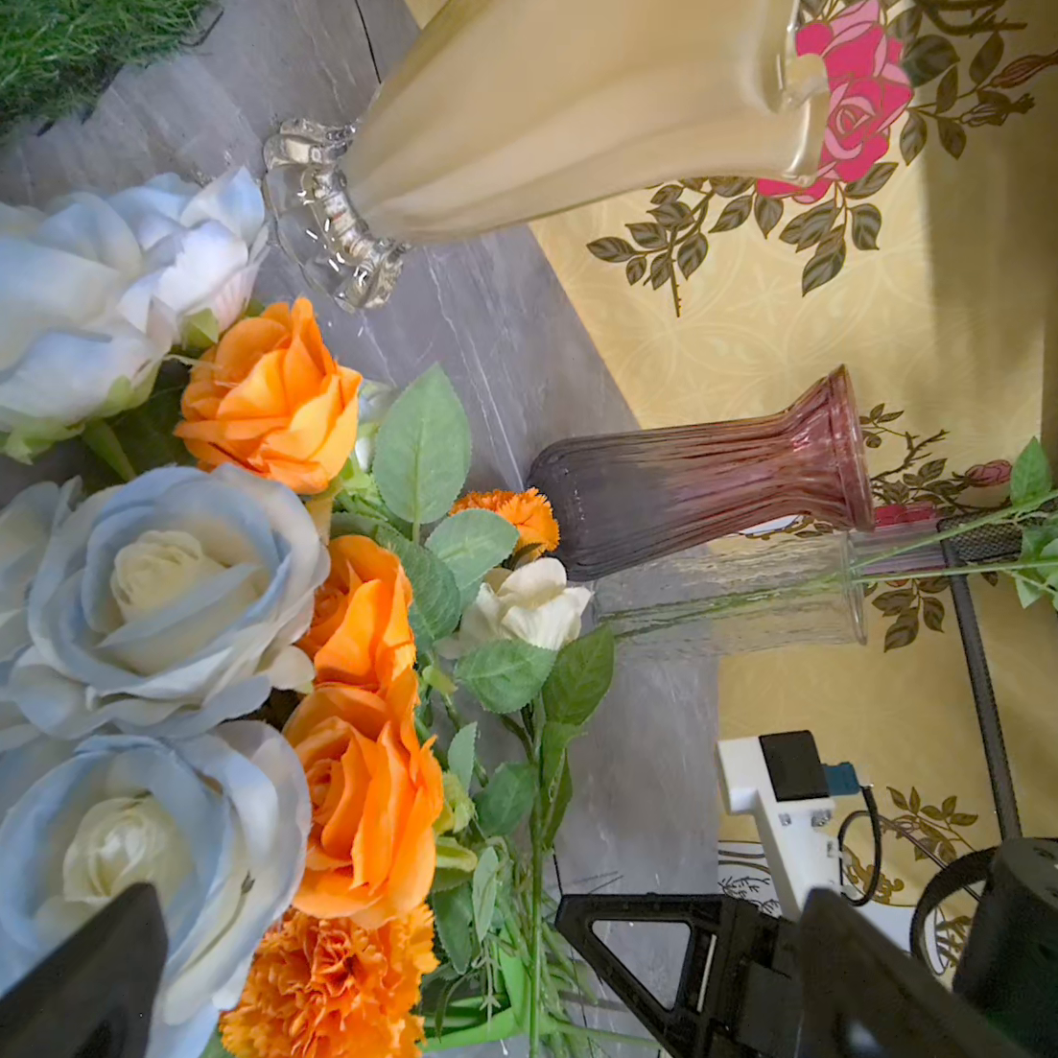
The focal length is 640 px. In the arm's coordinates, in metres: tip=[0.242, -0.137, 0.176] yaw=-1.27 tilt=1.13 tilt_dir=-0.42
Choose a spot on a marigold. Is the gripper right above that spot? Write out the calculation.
Marigold: at (320, 1033)
Spot straight below the gripper: (161, 867)
Offset right in the picture: about 0.074 m
Offset up in the picture: about -0.055 m
Picture right, in the arm's axes = (cos(yaw), sin(yaw)) = (cos(-1.27), sin(-1.27)) = (0.296, -0.955)
Picture up, in the arm's axes = (-sin(yaw), cos(yaw)) = (0.955, 0.296)
Move = offset right * picture right + offset up * picture up = 0.074 * (0.296, -0.955) + (-0.055) * (0.955, 0.296) = (-0.031, -0.087) m
Target = tip + move = (0.242, -0.137) + (-0.031, -0.087) = (0.211, -0.224) m
Length of the move = sqrt((-0.031)^2 + (-0.087)^2) = 0.092 m
Lined up (within 0.02 m)? 0.092 >= 0.02, so no
